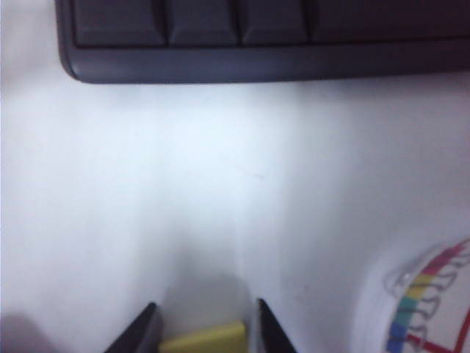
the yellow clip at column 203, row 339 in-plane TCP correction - left by 0.002 meters, down by 0.009 meters
